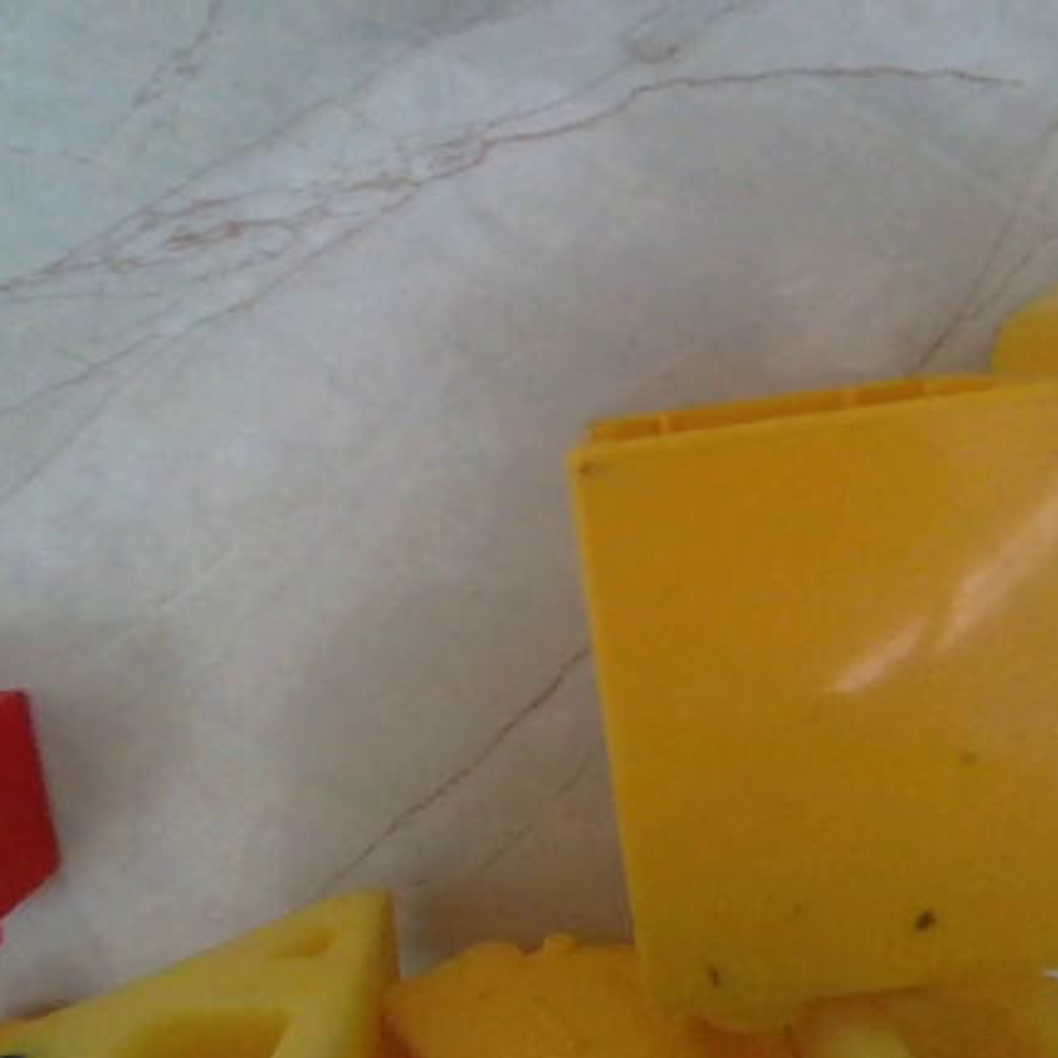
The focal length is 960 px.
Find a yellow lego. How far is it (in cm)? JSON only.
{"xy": [849, 587], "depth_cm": 5.9}
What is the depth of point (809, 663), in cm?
6.0
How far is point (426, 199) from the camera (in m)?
0.08
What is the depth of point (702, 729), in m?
0.06
